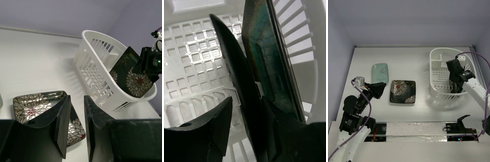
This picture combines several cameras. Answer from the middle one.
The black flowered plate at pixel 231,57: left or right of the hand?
Easy: left.

